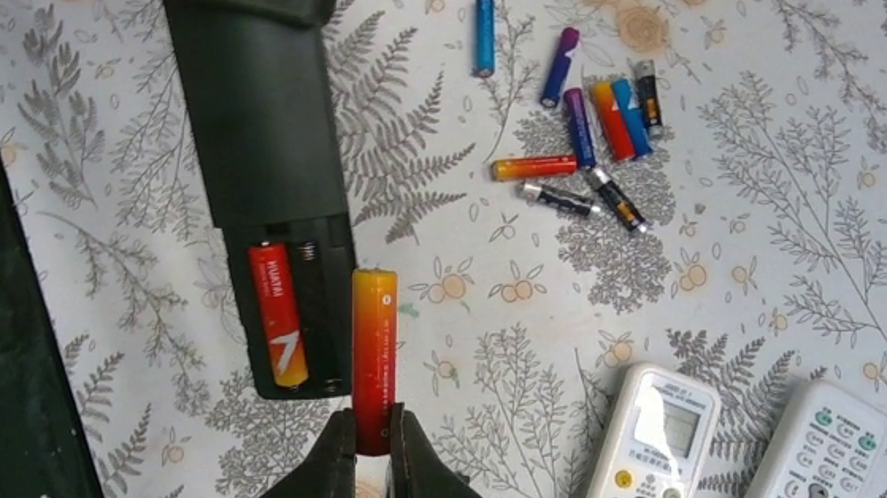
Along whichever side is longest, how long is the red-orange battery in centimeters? 4.2 cm
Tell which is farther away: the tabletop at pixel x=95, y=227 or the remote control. the tabletop
